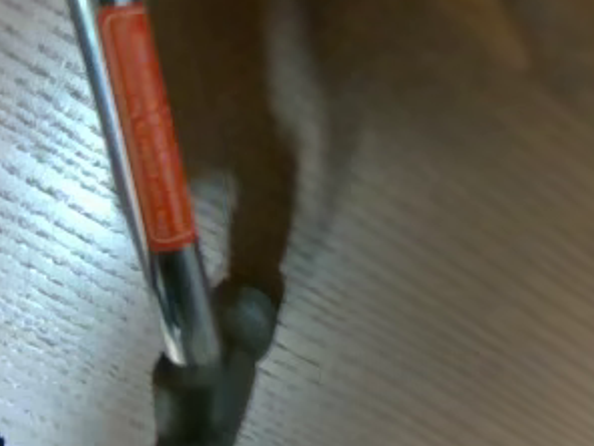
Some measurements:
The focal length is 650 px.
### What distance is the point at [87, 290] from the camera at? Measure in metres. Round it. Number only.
0.14

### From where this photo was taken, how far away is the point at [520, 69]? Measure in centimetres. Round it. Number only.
11

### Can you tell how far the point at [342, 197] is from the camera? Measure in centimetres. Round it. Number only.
13

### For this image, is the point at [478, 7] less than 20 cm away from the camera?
yes

